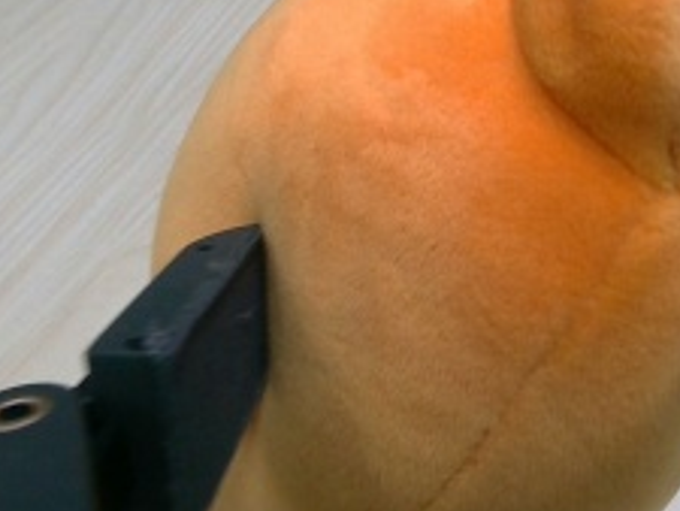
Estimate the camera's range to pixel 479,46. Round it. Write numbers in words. three inches
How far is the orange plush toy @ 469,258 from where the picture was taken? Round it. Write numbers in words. three inches
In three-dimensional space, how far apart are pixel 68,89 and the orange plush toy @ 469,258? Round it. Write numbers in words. twelve inches
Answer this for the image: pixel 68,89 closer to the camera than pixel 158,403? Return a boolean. false
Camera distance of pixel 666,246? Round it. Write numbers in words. three inches
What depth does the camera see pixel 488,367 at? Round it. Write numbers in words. three inches
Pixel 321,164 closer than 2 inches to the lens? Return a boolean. false
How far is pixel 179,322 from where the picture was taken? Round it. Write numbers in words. three inches
